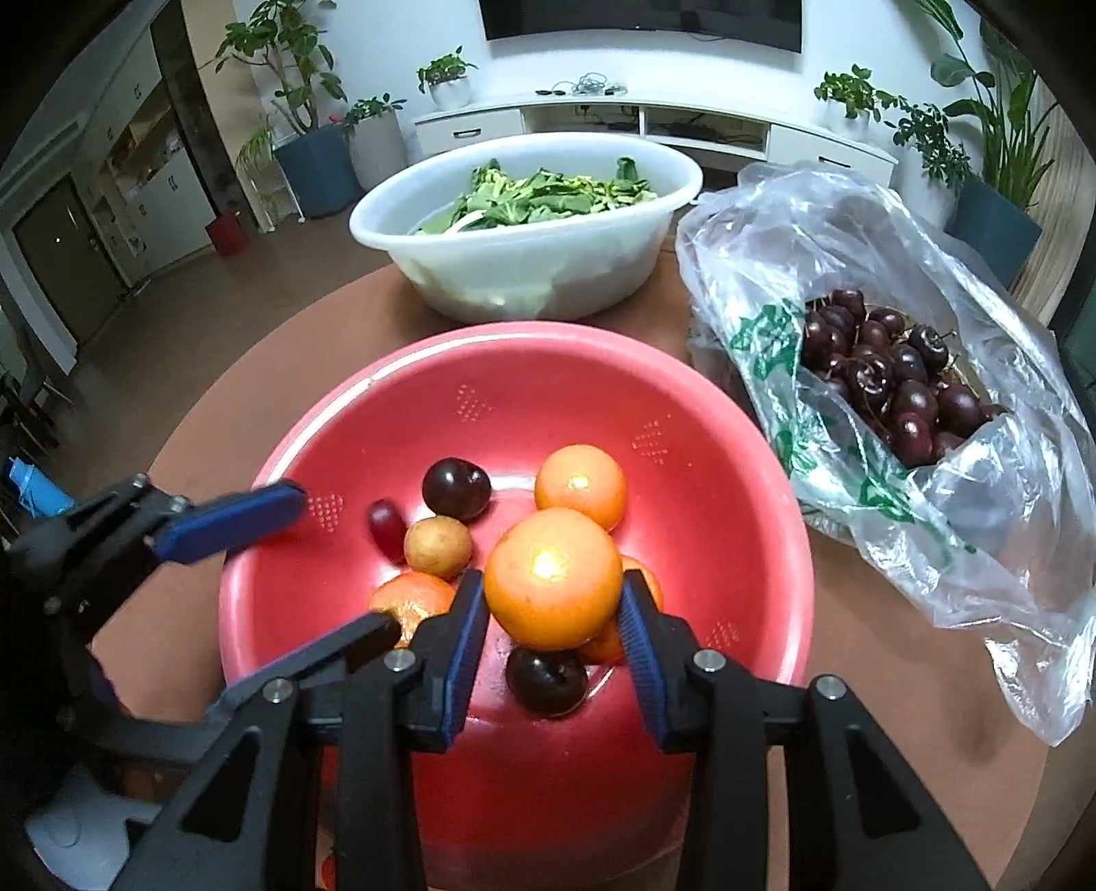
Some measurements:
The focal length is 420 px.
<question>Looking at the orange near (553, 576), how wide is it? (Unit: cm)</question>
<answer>about 3.8 centimetres</answer>
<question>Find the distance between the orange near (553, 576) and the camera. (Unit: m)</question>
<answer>about 0.101 metres</answer>
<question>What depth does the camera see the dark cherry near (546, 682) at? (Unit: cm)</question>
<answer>about 12.2 centimetres</answer>
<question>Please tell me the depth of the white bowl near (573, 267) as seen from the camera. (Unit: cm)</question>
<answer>about 19.9 centimetres</answer>
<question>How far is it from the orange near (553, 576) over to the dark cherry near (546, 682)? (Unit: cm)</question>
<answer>about 4.5 centimetres</answer>
